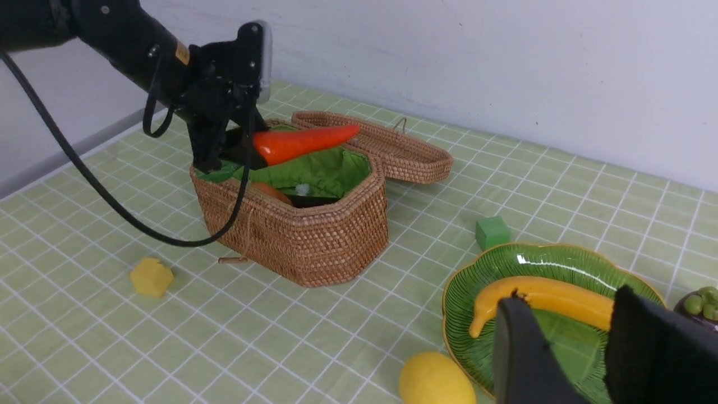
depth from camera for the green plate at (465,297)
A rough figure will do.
25 inches
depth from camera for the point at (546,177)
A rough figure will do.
32 inches
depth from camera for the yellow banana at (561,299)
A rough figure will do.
23 inches
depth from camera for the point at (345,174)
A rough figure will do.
29 inches
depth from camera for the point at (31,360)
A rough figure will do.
24 inches
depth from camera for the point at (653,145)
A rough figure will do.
30 inches
